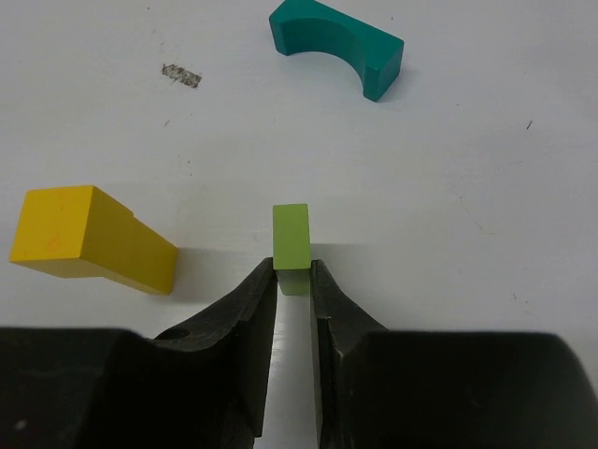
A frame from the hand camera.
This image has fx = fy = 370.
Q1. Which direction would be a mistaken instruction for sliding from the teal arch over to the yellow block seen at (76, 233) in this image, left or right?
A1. Right

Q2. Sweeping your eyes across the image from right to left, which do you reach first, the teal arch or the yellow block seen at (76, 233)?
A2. The teal arch

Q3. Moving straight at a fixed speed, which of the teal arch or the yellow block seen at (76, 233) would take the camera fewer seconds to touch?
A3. The yellow block

